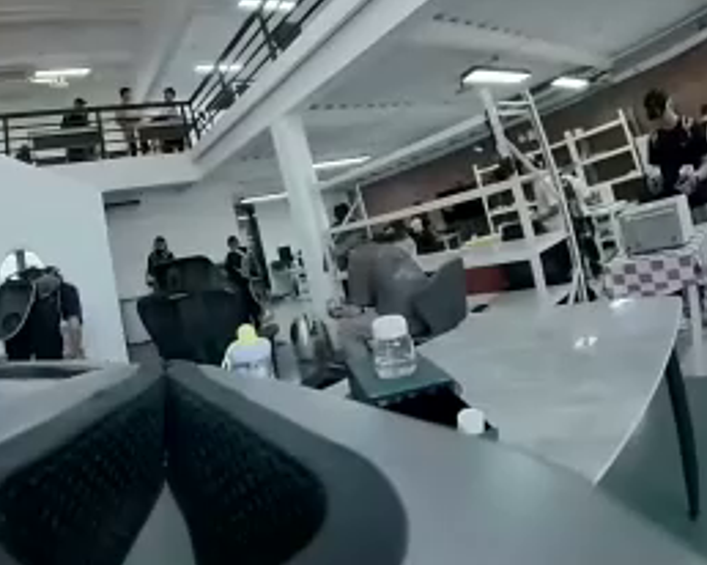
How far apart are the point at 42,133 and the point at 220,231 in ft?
10.554

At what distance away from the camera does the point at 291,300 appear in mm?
7226

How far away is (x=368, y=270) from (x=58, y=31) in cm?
672.5

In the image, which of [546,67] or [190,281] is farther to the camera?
[546,67]

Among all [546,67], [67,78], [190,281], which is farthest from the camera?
[67,78]

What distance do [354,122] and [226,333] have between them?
3.894 meters

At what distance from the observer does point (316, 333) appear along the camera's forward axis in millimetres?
3993

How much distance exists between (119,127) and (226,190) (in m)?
2.057

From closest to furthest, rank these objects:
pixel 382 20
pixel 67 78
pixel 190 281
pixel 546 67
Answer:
pixel 190 281
pixel 382 20
pixel 546 67
pixel 67 78

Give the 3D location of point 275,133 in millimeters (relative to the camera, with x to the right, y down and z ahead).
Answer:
(-712, -1467, 3937)

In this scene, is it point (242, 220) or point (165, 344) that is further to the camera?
point (242, 220)

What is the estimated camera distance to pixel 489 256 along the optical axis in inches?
113.90

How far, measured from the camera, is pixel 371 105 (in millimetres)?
4908

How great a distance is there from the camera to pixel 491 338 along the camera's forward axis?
1.349 meters

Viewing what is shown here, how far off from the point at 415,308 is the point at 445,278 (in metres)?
0.241

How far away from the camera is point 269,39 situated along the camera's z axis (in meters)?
3.738

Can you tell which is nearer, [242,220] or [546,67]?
[546,67]

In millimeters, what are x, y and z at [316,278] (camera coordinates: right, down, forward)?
(-344, -34, 4101)

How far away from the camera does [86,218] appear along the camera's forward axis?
3447 millimetres

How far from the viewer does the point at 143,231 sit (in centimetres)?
546.8

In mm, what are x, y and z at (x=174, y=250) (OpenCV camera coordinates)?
(-2592, -386, 5777)

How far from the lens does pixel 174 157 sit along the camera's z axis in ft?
17.337

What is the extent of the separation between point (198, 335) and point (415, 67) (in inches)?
142.79
